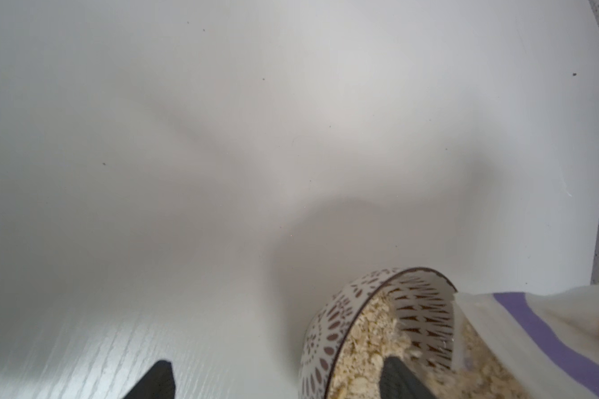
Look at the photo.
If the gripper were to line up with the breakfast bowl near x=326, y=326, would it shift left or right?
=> Right
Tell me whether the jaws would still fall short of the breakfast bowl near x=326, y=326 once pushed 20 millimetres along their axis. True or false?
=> True
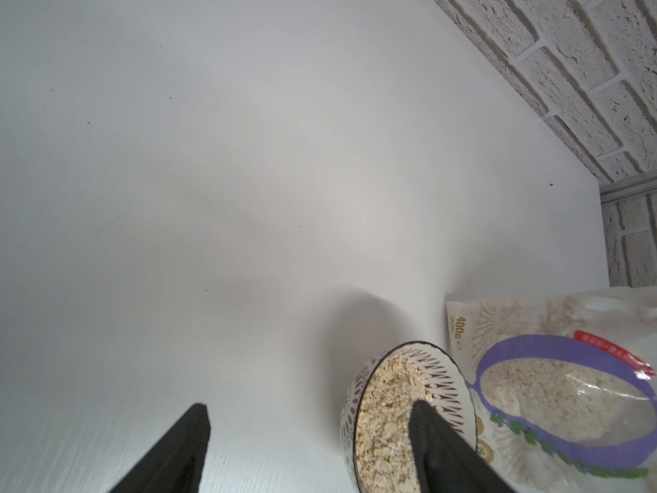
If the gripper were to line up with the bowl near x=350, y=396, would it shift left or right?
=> Right
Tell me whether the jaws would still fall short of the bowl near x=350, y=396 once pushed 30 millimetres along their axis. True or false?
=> True
